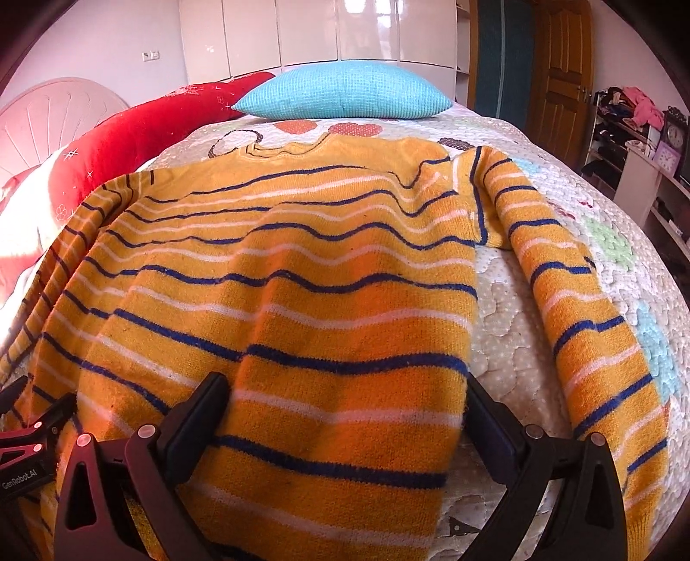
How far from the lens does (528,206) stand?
0.149 m

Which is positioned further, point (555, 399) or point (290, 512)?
point (555, 399)

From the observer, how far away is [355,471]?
6.7cm

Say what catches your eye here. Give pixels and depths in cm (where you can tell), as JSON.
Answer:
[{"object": "wooden door", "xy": [561, 78]}, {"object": "cluttered shelf", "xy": [638, 143]}, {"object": "blue pillow", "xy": [345, 91], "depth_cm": 39.2}, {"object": "bed", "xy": [604, 225]}]

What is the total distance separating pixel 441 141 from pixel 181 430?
42.6 cm

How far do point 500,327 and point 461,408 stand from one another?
0.062m

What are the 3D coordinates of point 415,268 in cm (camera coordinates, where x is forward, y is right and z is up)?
(13.1, 3.8, 1.5)

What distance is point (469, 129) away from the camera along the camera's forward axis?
0.396m

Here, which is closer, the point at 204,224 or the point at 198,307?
the point at 198,307

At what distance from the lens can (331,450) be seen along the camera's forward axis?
76 mm

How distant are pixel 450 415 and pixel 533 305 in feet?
0.317

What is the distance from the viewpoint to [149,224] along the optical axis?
0.210 meters

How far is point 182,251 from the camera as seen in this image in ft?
0.517

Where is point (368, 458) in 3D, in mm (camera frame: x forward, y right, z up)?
(70, 8, -49)

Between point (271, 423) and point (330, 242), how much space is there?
0.345 ft

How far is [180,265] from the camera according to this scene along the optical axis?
15.0 centimetres

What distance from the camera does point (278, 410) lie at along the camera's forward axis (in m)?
0.085

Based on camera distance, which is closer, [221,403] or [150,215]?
[221,403]
